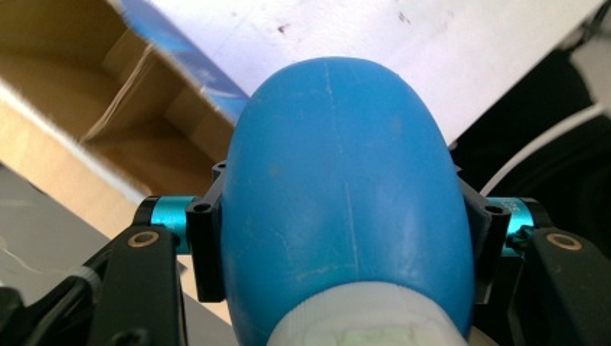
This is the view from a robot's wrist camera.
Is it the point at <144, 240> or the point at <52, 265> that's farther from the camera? point at <52, 265>
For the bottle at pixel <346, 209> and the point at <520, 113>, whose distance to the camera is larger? point at <520, 113>
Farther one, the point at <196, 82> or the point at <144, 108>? point at <144, 108>
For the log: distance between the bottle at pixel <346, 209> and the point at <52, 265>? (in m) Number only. 1.50
